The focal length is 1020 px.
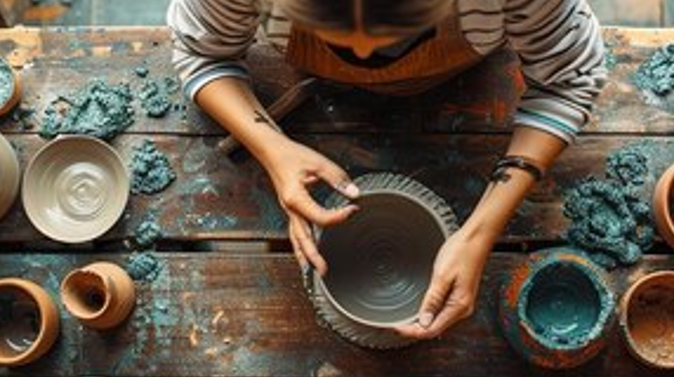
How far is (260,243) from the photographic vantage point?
2.49 meters

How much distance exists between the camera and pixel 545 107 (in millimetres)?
2243

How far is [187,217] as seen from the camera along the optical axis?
2.48 m

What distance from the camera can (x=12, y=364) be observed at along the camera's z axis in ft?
7.74

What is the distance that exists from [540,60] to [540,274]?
506 millimetres

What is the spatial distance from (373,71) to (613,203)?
67 cm

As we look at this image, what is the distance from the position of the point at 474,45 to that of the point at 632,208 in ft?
1.91

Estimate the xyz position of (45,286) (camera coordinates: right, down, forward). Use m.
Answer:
(-0.69, 0.23, 2.45)

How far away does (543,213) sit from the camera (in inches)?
96.3

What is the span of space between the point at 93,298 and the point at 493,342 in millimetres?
956

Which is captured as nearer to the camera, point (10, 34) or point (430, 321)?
point (430, 321)

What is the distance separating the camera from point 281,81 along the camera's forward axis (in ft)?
8.29

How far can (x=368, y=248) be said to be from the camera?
245cm

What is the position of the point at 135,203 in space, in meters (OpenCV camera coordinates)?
(-0.49, 0.04, 2.49)

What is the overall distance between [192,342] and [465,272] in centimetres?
69

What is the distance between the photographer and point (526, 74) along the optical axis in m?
2.25

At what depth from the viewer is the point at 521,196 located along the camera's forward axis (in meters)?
2.25

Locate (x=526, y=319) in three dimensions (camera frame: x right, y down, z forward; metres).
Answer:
(0.43, 0.30, 2.31)

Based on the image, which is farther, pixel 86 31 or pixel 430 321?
pixel 86 31

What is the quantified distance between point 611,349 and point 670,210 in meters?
0.36
